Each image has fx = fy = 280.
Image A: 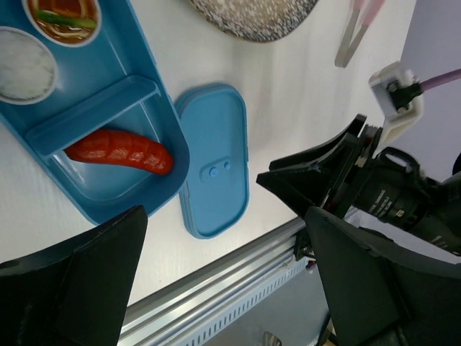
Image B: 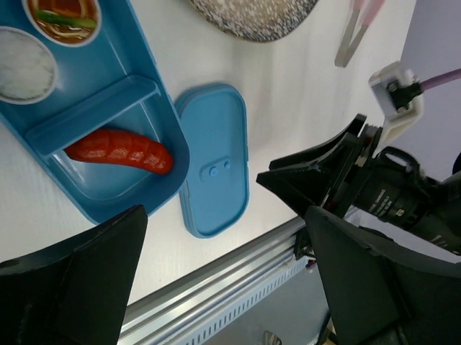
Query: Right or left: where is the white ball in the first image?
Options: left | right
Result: left
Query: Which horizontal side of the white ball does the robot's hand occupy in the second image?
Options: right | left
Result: right
